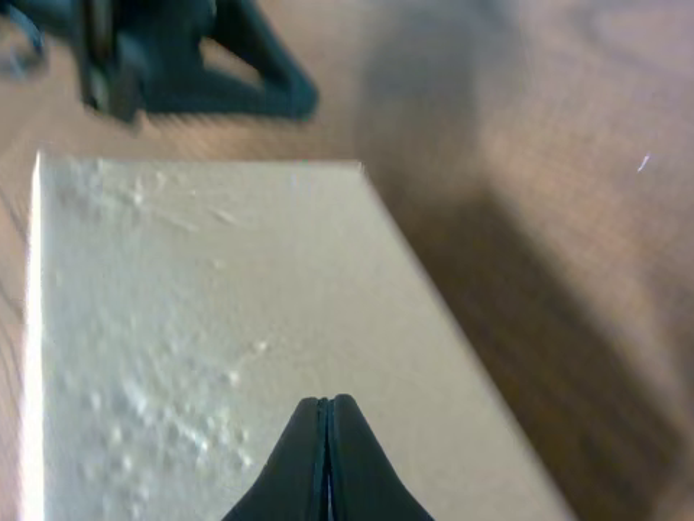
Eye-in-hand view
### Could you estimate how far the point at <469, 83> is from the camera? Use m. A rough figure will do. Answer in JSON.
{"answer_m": 0.35}

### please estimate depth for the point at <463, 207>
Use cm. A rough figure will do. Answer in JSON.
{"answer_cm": 31}

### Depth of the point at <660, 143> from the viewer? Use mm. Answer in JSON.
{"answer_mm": 273}

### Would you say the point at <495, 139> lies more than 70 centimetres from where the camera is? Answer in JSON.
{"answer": false}

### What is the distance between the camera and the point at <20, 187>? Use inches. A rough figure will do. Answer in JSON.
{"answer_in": 23}

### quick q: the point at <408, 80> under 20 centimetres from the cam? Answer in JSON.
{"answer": false}

